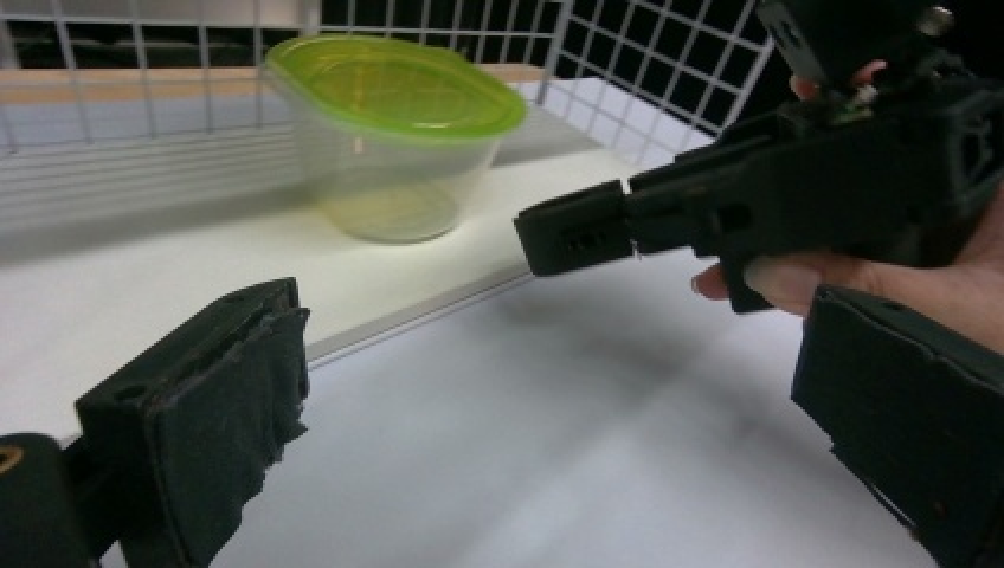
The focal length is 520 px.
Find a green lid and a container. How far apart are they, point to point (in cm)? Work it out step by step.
Green lid: at (396, 88), depth ~ 24.7 cm
Container: at (443, 100), depth ~ 24.8 cm
Difference across the image ~ 2.3 cm
Depth difference = 24.8 - 24.7 = 0.1 cm
Total distance = sqrt(difference across the image**2 + depth difference**2) = sqrt(2.3**2 + 0.1**2) = 2.3 cm
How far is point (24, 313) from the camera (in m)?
0.16
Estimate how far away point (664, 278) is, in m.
0.30
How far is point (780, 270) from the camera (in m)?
0.15
